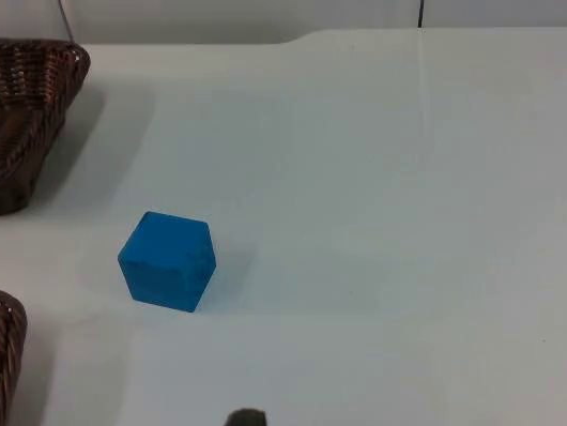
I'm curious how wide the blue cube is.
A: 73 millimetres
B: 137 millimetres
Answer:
A: 73 millimetres
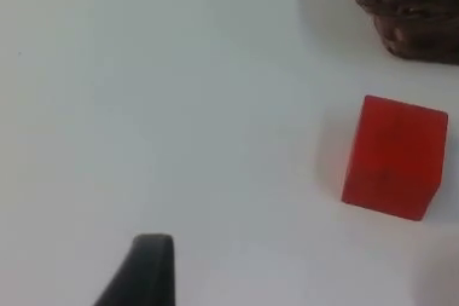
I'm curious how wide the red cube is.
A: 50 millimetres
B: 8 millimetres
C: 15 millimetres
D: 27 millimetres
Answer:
A: 50 millimetres
